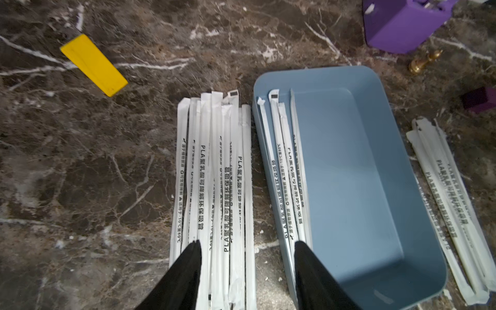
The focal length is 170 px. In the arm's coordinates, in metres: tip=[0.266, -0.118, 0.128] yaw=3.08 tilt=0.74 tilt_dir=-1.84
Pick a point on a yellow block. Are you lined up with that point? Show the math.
Yellow block: pixel (93, 64)
Where the gripper would land if lowered vertically: (226, 222)
Offset right in the image ≈ -0.157 m
Offset up in the image ≈ 0.166 m
Image right, in the arm's axes = (cos(yaw), sin(yaw)) = (cos(3.08), sin(3.08)) = (-0.998, 0.062)
Image up, in the arm's axes = (-sin(yaw), cos(yaw)) = (-0.062, -0.998)
Move = offset right × image right + offset up × image up = -0.157 × (-0.998, 0.062) + 0.166 × (-0.062, -0.998) = (0.146, -0.175) m
Goal = tip + move = (0.266, -0.118) + (0.146, -0.175) = (0.412, -0.293) m
Distance to move = √(0.146² + (-0.175)²) = 0.228 m
Lined up (within 0.02 m)? 0.228 ≥ 0.02, so no
